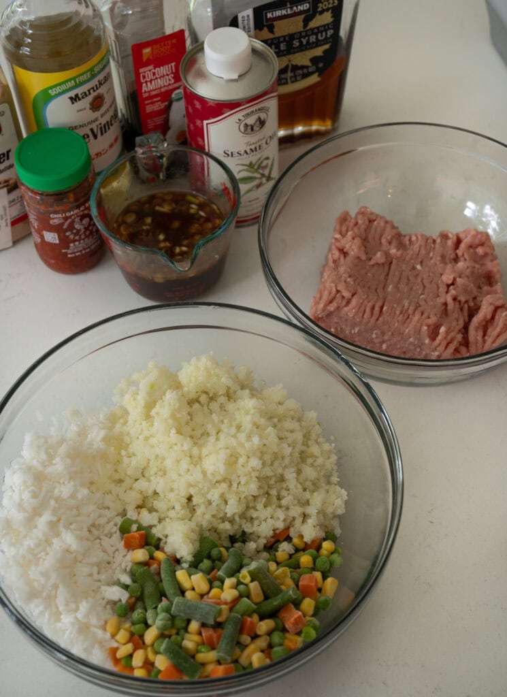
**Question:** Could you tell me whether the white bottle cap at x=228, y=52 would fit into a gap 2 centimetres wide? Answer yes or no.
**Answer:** no

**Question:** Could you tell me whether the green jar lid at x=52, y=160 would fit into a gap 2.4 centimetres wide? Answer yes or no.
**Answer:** no

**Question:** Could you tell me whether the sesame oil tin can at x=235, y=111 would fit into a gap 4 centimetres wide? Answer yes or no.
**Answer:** no

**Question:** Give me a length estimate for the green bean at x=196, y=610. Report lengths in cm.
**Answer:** 3.0 centimetres

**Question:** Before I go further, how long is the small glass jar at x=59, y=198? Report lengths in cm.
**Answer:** 11.3 centimetres

